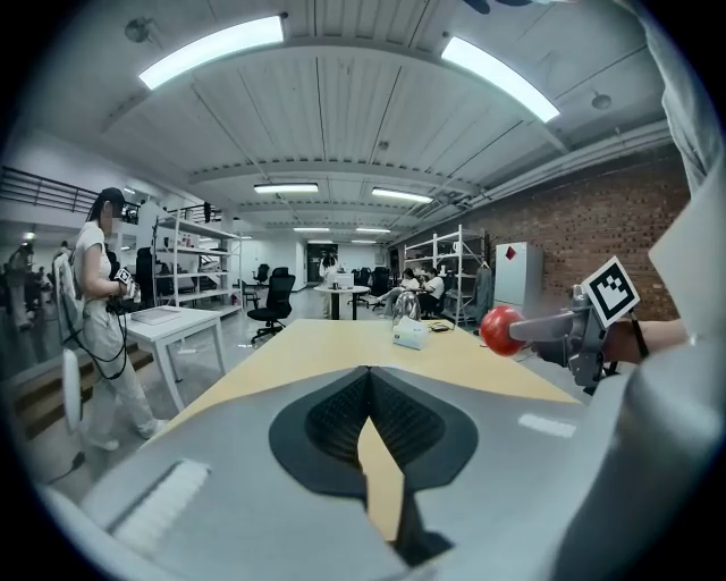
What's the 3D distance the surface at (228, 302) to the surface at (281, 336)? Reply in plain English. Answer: Measured point to point, the surface at (228, 302) and the surface at (281, 336) are 407 cm apart.
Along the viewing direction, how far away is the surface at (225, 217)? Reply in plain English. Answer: The surface at (225, 217) lies at roughly 338 cm from the camera.
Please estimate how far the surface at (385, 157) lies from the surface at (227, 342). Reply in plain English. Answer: The surface at (385, 157) and the surface at (227, 342) are 373 cm apart.
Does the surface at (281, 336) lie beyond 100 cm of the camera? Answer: no
